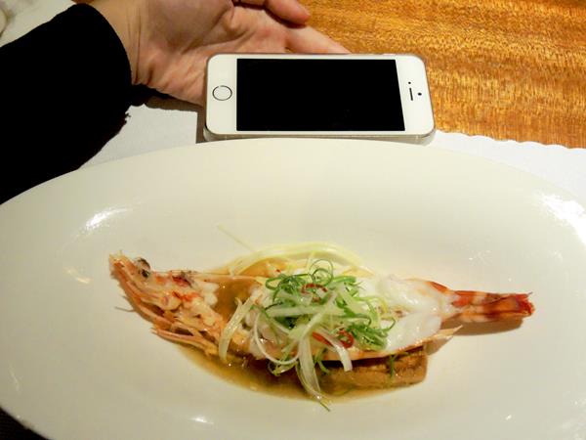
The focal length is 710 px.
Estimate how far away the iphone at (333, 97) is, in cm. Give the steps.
Edge pixels: (206, 97), (430, 97)
Real span across the line of sight ≈ 12.5 cm
Span in the image = 430 - 206 = 224 px
Depth = focal length × real span / span in the image = 710 × 12.5 / 224 = 39.6 cm
